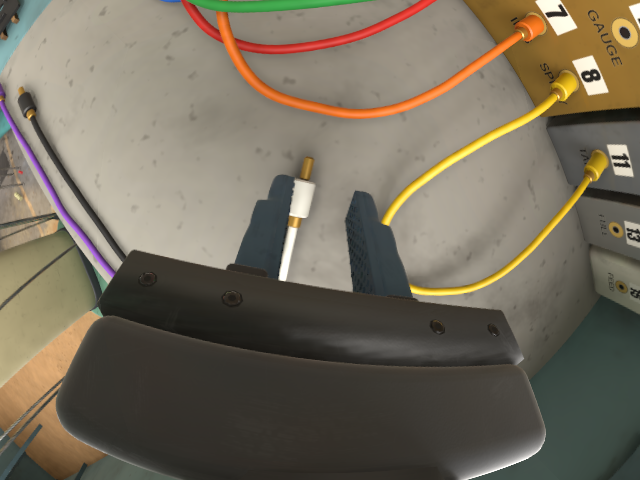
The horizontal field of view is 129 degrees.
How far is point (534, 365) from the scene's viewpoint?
0.877 feet

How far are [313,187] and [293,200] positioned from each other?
1.6cm

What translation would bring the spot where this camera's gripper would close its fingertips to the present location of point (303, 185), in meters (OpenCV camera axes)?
(-0.011, -0.013, 0.027)

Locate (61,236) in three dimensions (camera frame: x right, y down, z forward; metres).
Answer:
(-0.789, -0.011, 0.612)

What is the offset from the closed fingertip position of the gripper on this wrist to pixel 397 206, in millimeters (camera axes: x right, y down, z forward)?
(51, 0, 31)

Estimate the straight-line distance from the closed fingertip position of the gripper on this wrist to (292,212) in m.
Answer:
0.036

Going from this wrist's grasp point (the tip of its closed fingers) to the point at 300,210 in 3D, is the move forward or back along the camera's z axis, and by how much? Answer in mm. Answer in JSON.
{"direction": "forward", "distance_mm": 31}

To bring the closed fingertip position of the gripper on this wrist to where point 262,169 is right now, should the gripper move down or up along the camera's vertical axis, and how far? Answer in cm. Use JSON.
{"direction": "up", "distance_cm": 2.7}

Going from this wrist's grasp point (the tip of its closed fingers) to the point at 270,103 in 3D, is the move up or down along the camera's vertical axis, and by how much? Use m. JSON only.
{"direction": "up", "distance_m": 0.072}

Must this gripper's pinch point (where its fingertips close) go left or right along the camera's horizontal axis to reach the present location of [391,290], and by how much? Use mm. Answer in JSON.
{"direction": "right", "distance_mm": 23}

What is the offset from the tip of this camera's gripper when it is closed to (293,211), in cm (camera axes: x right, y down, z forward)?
(-1.8, 0.4, 3.1)

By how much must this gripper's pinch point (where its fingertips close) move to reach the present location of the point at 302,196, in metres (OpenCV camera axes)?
(-0.012, -0.006, 0.029)

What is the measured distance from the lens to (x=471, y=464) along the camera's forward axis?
1.48 inches

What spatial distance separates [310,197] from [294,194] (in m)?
0.011

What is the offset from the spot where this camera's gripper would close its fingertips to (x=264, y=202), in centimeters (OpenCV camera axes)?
(-2.4, 0.6, -3.6)

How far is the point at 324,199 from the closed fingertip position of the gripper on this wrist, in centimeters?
4.7

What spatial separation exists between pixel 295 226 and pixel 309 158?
46 millimetres

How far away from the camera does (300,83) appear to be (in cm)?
17.7

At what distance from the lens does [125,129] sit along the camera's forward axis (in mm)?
170

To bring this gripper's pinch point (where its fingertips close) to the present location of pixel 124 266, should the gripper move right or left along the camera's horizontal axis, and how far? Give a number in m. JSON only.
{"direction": "left", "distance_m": 0.047}
